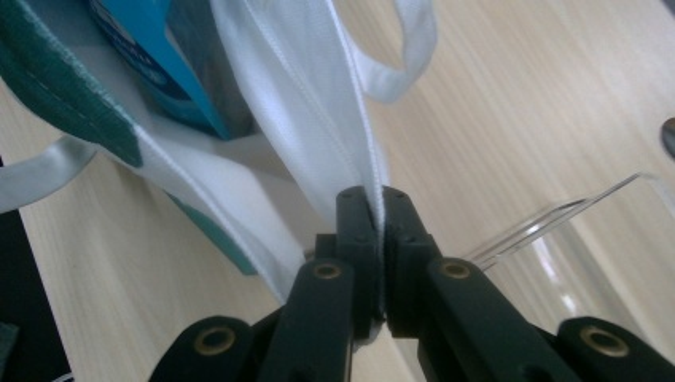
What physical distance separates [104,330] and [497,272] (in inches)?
10.99

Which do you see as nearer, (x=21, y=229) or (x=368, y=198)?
(x=368, y=198)

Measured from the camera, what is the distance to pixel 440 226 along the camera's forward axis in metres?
0.266

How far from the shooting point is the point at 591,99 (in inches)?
12.27

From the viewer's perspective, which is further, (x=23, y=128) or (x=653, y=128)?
(x=653, y=128)

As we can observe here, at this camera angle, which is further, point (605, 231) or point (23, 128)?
point (605, 231)

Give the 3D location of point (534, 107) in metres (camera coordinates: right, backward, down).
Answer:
(0.173, -0.302, -0.073)

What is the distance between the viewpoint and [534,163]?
0.948 ft

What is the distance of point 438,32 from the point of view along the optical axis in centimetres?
31.1

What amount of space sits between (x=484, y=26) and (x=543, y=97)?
3.35 inches

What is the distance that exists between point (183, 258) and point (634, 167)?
0.378 metres

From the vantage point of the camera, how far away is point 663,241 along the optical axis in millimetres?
286

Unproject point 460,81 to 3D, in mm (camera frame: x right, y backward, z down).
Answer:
(108, -301, -95)

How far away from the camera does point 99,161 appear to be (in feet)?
0.828

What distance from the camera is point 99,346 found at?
223mm

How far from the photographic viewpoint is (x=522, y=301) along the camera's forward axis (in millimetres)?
259
